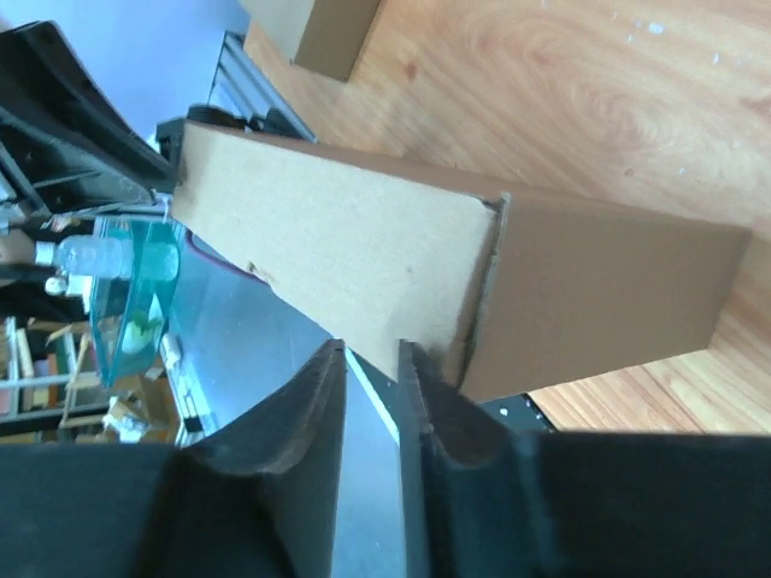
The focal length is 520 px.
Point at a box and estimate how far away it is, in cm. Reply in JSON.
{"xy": [551, 288], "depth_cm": 15.2}
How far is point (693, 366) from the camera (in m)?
0.26
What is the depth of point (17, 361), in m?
3.97
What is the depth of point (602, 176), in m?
0.30
